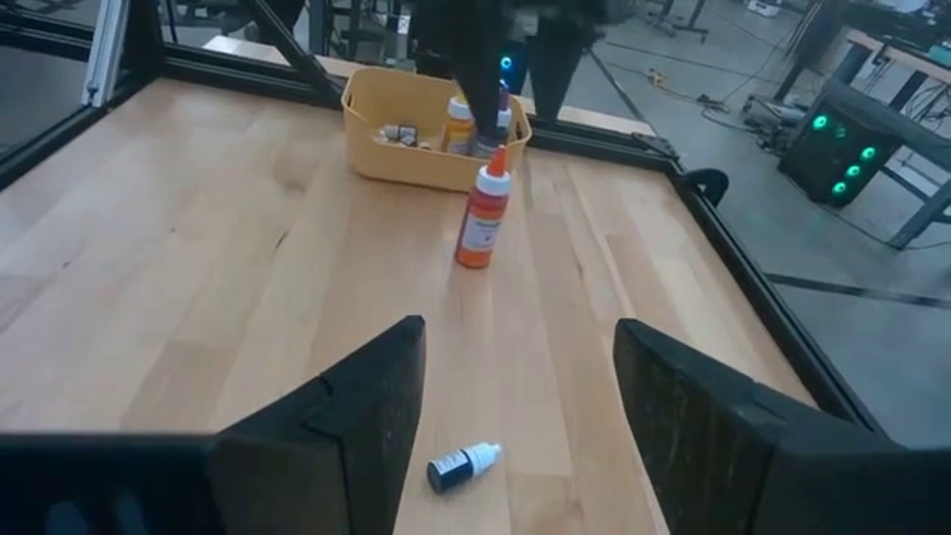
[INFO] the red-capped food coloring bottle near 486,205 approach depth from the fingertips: 30.5 centimeters
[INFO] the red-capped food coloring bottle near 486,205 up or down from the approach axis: down
